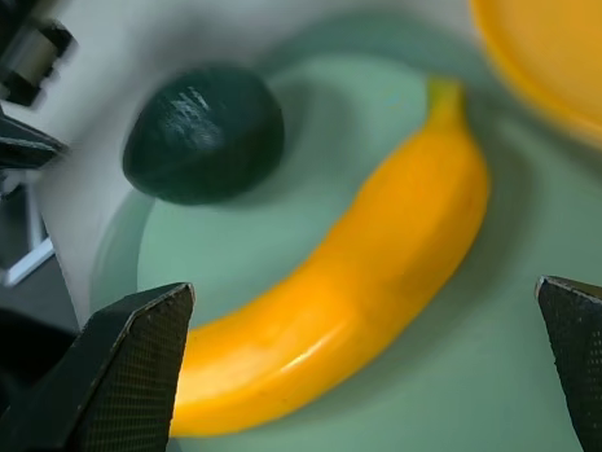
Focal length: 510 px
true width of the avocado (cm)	6.6
